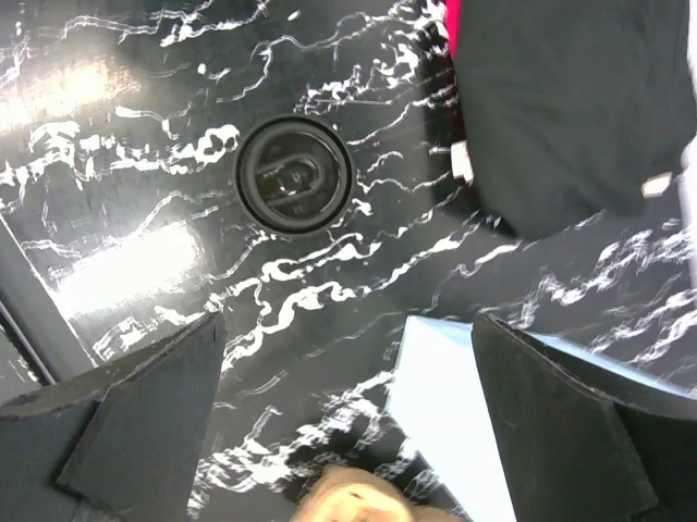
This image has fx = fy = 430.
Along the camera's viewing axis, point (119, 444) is 3.2 inches out.
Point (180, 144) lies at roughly 14.6 inches from the camera.
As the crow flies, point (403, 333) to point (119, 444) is 15.7 inches.
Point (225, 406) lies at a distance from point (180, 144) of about 9.9 inches.
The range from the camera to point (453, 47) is 16.0 inches.
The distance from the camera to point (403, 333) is 18.3 inches.
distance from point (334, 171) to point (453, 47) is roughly 8.2 inches
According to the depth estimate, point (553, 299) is 20.4 inches from the camera.
